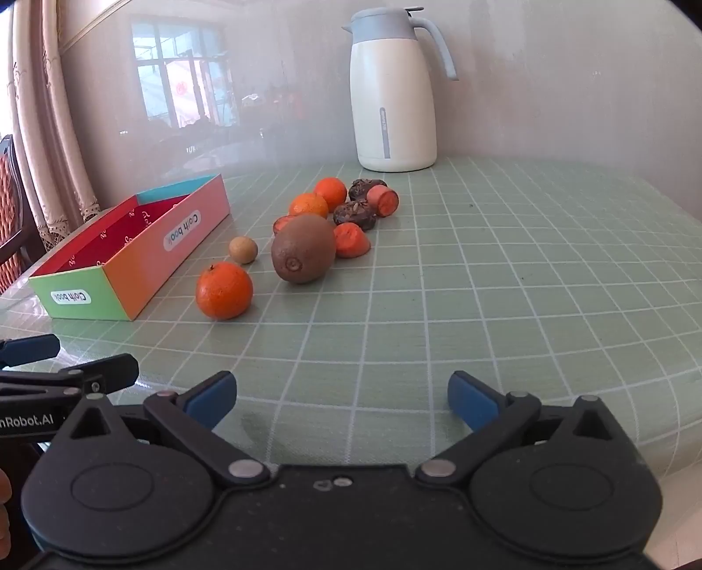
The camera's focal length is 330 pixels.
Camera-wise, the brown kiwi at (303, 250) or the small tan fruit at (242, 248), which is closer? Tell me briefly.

I'd say the brown kiwi.

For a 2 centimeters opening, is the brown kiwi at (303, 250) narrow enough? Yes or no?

no

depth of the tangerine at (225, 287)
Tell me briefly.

20.9 centimeters or so.

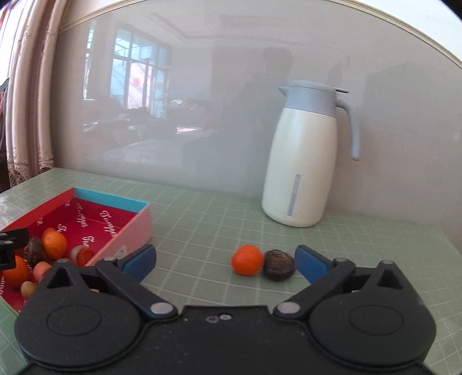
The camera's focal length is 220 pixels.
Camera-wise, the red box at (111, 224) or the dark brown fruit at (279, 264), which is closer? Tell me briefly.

I'd say the dark brown fruit.

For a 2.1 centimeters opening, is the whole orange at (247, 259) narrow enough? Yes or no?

no

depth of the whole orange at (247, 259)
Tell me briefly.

24.8 centimeters or so.

